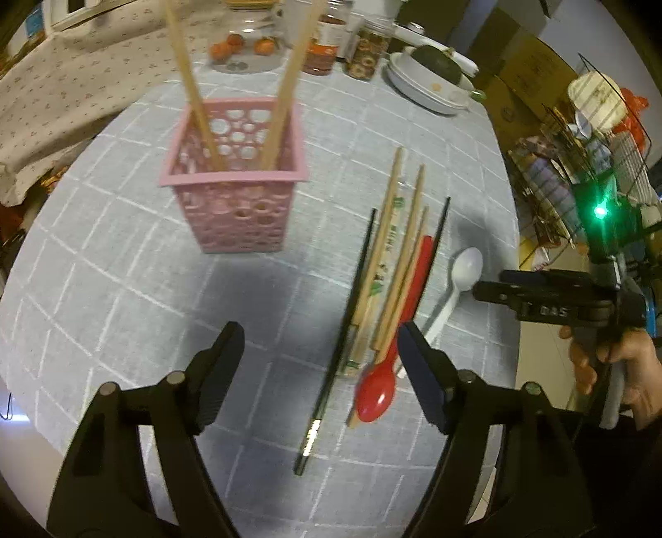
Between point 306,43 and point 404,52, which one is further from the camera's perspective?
point 404,52

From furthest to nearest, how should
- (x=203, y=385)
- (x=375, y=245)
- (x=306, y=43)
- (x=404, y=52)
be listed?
(x=404, y=52) > (x=375, y=245) > (x=306, y=43) > (x=203, y=385)

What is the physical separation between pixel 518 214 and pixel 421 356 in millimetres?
623

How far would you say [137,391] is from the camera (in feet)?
0.20

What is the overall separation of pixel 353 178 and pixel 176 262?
194mm

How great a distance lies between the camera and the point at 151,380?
5.83 inches

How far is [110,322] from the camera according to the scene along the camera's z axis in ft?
0.50

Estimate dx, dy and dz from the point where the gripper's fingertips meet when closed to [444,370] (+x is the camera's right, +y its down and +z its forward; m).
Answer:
(0.044, 0.004, -0.055)

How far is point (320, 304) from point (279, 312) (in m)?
0.03

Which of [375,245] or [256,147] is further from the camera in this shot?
[375,245]

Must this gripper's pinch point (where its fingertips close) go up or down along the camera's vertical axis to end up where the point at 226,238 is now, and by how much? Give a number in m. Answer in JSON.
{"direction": "up", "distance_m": 0.051}

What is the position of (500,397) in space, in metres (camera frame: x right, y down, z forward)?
(0.058, 0.044, 0.057)

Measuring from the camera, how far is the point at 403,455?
16.5cm

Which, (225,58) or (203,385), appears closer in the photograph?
(203,385)

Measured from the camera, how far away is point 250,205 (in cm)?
14.2

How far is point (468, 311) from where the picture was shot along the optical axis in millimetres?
233

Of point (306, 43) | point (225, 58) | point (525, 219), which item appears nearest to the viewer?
point (306, 43)

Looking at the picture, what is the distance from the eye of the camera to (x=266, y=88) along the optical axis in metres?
0.30

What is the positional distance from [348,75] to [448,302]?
0.40m

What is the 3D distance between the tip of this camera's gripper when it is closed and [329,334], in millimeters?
70

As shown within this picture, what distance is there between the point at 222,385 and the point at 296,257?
0.14 m

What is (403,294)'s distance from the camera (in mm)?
217

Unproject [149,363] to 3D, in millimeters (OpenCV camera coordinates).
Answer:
(-131, 79, 153)

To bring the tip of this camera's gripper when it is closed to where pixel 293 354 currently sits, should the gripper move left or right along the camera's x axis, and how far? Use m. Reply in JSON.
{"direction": "left", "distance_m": 0.020}

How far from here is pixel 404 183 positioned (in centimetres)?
27.8

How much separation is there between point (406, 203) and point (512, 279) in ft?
0.50

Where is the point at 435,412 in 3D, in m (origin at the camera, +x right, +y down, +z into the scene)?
(0.039, 0.051, 0.068)
